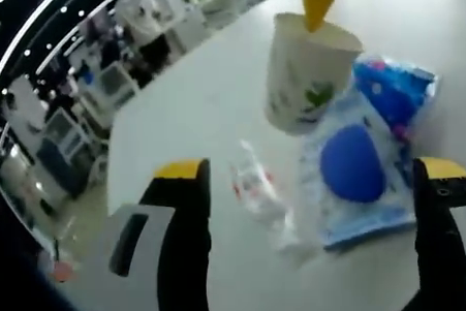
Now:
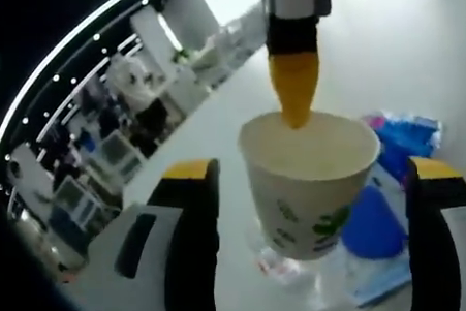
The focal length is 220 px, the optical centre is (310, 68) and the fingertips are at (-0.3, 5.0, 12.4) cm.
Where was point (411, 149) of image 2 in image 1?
[407, 95]
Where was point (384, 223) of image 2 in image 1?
[367, 167]
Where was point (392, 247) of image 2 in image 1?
[371, 192]
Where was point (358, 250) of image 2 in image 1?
[336, 187]
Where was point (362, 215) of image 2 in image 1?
[346, 151]
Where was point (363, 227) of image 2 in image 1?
[345, 164]
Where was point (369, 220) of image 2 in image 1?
[352, 159]
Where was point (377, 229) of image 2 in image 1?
[359, 171]
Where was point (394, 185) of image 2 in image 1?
[384, 129]
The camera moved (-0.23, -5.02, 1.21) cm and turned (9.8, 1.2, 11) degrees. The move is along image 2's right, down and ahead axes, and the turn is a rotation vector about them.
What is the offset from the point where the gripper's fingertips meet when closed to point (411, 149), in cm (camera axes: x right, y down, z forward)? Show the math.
Same point in image 1: (407, 95)
Lens distortion: too large to triangulate
Depth: about 24.9 cm
Right of the camera: about 13.1 cm
Down from the camera: about 10.4 cm
Offset = (right, down, depth) - fingertips = (13.1, 10.4, 24.9) - (-0.3, 5.0, 12.4) = (13.4, 5.4, 12.5) cm
Between the fingers? no
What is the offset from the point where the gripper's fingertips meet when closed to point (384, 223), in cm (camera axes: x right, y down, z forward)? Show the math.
Same point in image 1: (367, 167)
Lens distortion: too large to triangulate
Depth: about 21.1 cm
Right of the camera: about 9.2 cm
Down from the camera: about 19.2 cm
Offset = (right, down, depth) - fingertips = (9.2, 19.2, 21.1) - (-0.3, 5.0, 12.4) = (9.5, 14.2, 8.7) cm
Between the fingers? no
